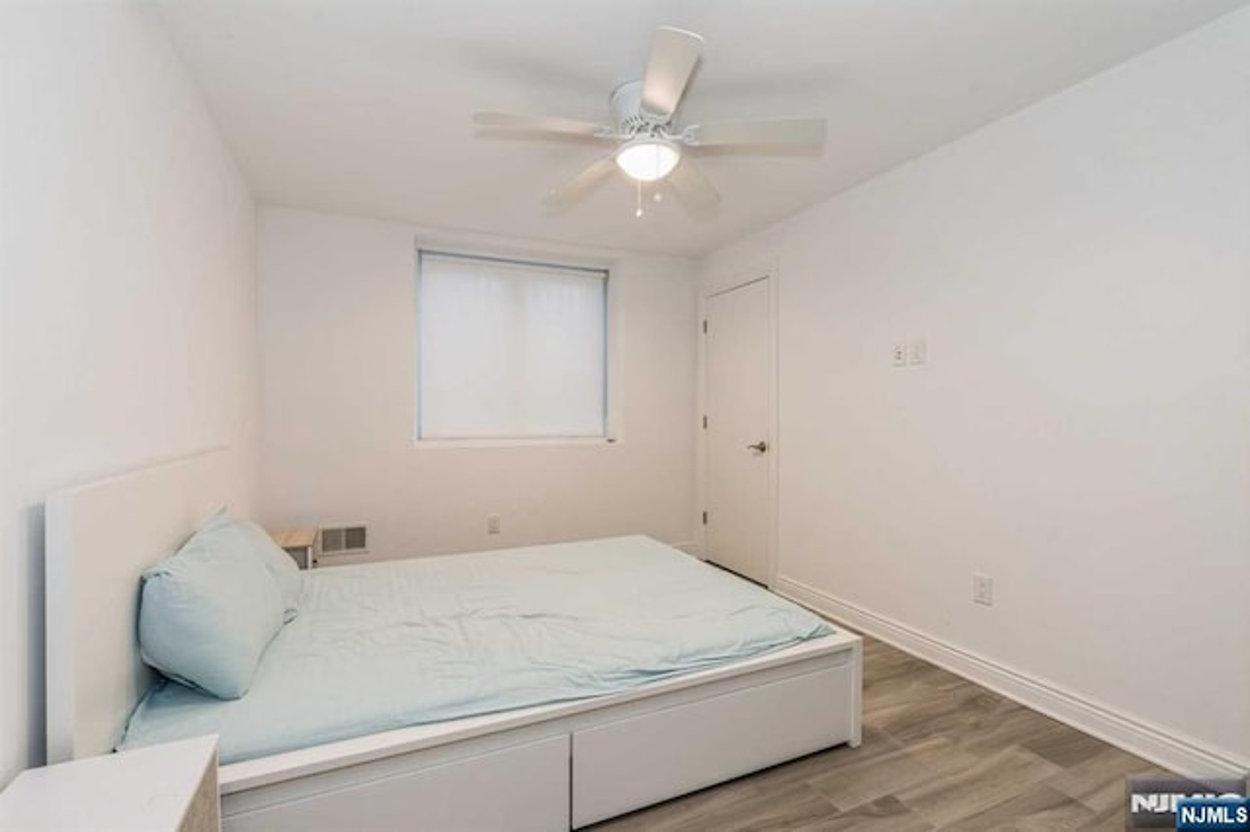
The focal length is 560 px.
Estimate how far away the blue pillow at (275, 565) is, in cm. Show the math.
Opposite edges: (238, 520), (290, 620)
Real size ≈ 41.1 cm
Size in the image = √((290 − 238)² + (620 − 520)²) = 113 px
Distance = focal length × real size / size in the image = 560 × 41.1 / 113 = 203.7 cm
